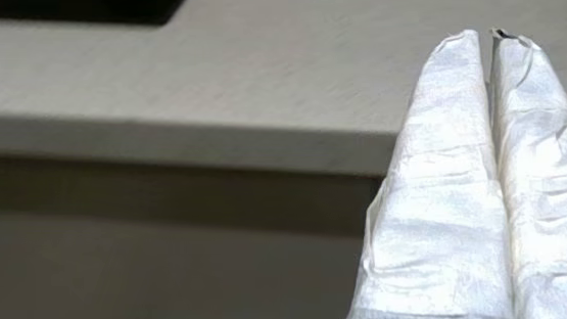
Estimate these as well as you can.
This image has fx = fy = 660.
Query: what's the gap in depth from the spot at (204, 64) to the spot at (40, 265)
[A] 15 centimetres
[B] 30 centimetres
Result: [A] 15 centimetres
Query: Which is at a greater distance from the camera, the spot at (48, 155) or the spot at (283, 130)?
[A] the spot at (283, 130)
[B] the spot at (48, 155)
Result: [B] the spot at (48, 155)
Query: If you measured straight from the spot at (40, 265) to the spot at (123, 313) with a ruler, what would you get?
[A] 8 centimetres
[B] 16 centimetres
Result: [A] 8 centimetres
